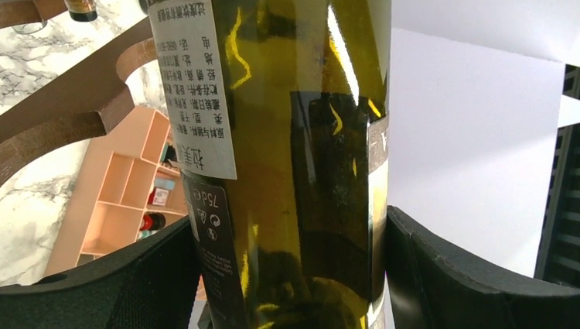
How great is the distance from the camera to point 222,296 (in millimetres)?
102

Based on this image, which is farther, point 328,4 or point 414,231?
point 414,231

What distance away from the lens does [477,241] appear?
0.80 metres

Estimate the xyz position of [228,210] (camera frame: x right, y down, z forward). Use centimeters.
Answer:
(-1.6, 1.2, 9.1)

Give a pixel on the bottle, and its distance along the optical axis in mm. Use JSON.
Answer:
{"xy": [301, 169], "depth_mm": 84}

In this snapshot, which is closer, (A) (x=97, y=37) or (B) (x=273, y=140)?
(B) (x=273, y=140)

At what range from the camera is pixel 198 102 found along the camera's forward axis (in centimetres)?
8.5

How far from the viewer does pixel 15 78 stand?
0.40 metres

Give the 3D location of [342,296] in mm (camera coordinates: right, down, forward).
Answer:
(15, 38, 95)

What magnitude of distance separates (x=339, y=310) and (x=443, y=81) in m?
0.88

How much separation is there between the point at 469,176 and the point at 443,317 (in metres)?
0.86

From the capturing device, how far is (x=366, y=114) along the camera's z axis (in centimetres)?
8.5

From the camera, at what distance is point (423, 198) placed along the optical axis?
830 millimetres

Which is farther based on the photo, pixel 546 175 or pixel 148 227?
pixel 546 175

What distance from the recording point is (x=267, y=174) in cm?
8.5

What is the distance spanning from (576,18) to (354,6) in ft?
2.80

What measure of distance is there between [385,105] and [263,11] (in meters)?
0.04

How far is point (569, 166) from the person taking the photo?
222.0 cm

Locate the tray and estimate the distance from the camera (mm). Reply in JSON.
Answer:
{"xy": [123, 208], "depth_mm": 581}

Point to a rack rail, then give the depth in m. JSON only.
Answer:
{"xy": [53, 131], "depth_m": 0.156}
